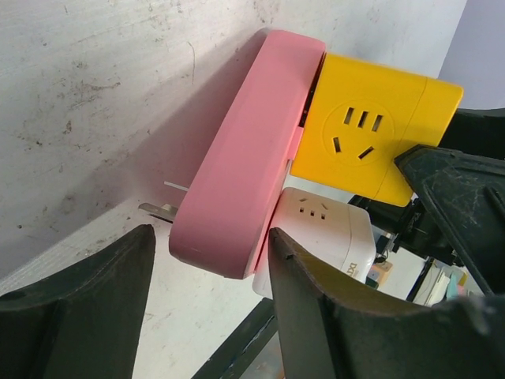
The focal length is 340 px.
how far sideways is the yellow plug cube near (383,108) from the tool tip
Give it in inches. 2.9 inches right to line up with the yellow plug cube near (383,108).
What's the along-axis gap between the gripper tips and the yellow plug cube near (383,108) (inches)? Close to 1.6 inches.
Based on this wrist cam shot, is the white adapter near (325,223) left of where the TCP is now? No.
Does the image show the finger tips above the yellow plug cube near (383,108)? No.
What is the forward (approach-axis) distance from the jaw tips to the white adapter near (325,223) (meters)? Close to 0.026 meters.
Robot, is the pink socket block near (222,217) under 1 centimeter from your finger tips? No.
